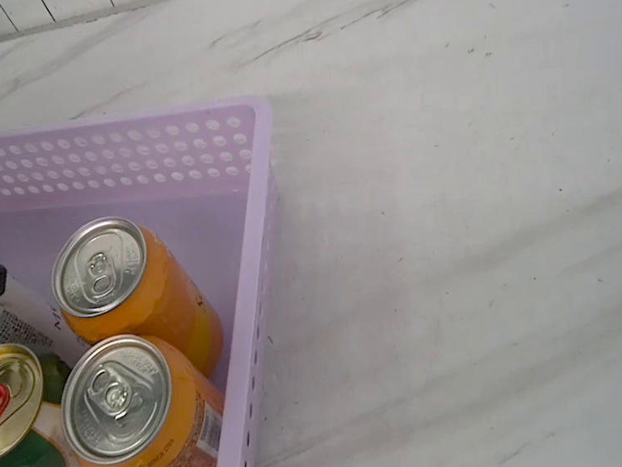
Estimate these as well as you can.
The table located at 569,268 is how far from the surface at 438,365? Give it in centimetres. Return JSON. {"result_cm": 9.4}
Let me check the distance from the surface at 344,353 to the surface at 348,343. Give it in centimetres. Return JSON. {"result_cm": 0.7}
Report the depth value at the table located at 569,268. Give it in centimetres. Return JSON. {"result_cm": 35.3}
